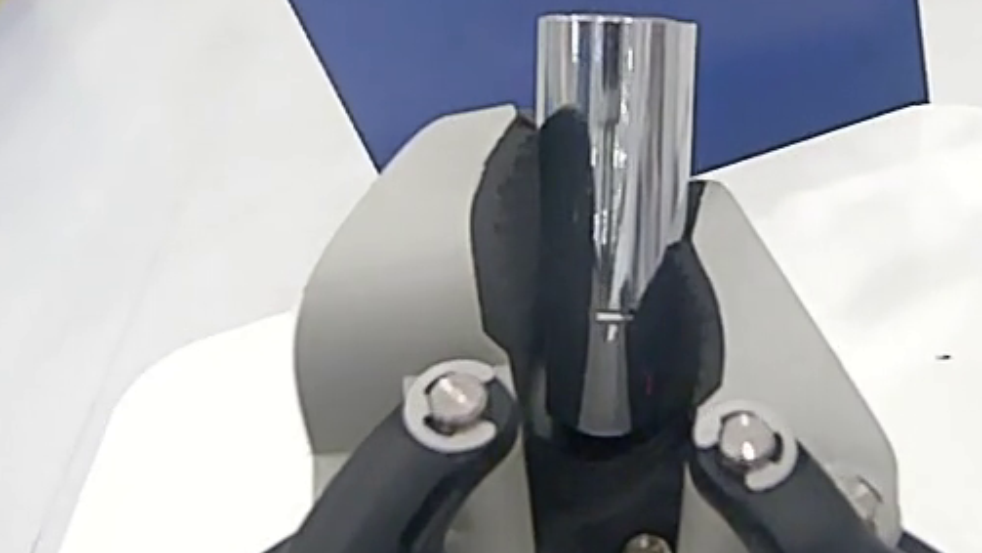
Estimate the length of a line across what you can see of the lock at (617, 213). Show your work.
Physical size ~ 5.1 cm
Edges: (617, 14), (617, 432)
Size in pixels = 432 - 14 = 418 px
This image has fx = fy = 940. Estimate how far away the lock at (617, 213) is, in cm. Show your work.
Depth = focal length * physical size / size in pixels = 940 * 5.1 / 418 = 11.5 cm
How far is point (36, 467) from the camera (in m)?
1.538
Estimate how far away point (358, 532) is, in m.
0.078
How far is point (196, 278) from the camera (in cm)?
188.6
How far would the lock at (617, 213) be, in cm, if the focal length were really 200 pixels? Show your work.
Depth = focal length * physical size / size in pixels = 200 * 5.1 / 418 = 2.4 cm
